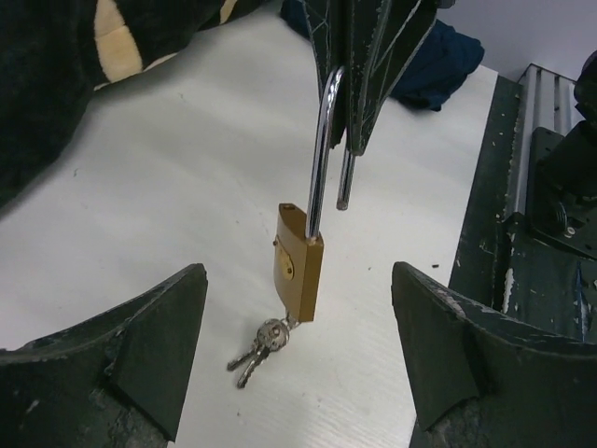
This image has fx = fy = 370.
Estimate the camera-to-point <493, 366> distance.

The distance between the lens and point <493, 366> is 6.9 cm.

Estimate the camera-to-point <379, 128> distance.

The distance between the lens and point <379, 128> is 40.7 cm.

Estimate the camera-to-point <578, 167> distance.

The distance between the lens and point <578, 167> is 34.9 cm.

